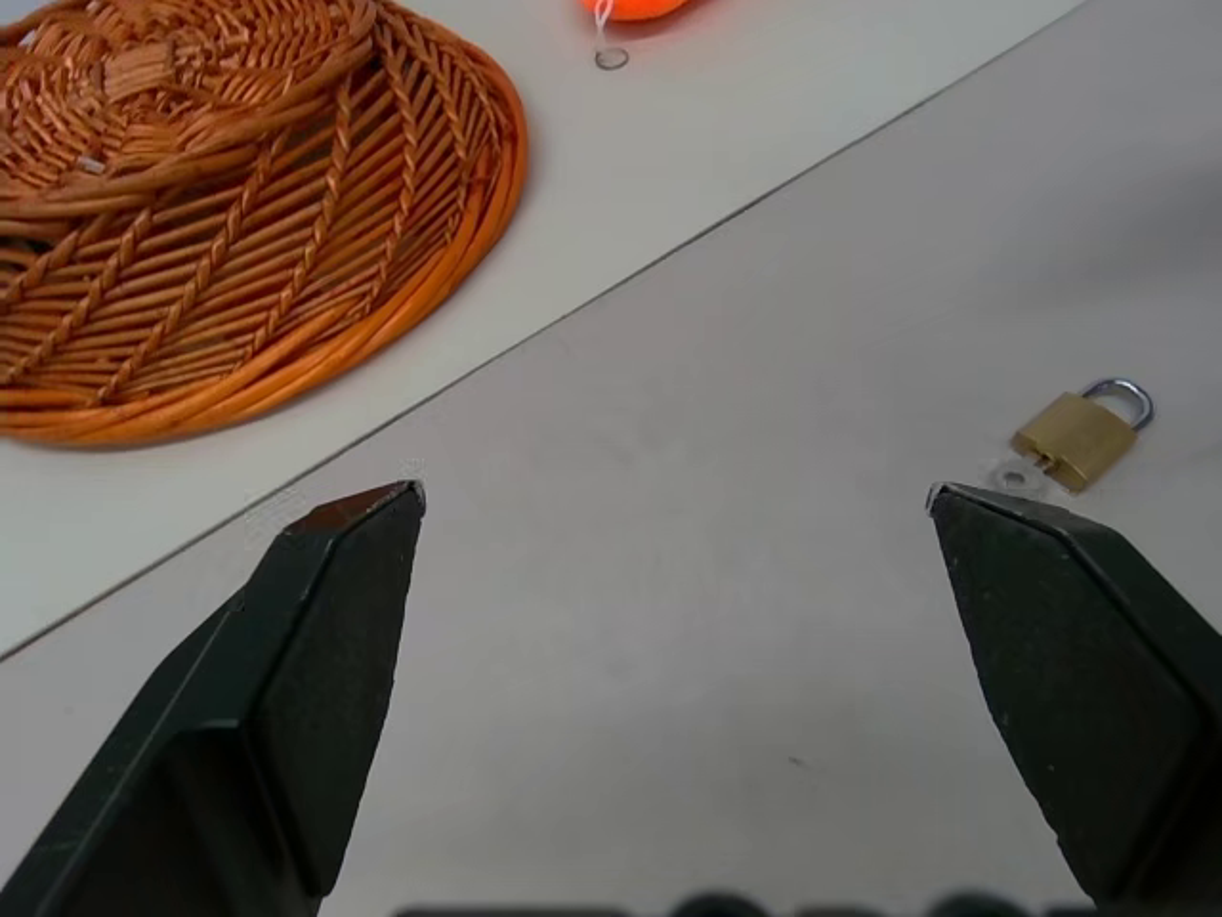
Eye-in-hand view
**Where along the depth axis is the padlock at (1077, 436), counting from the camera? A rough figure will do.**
22cm

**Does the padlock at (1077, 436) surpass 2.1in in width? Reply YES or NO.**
NO

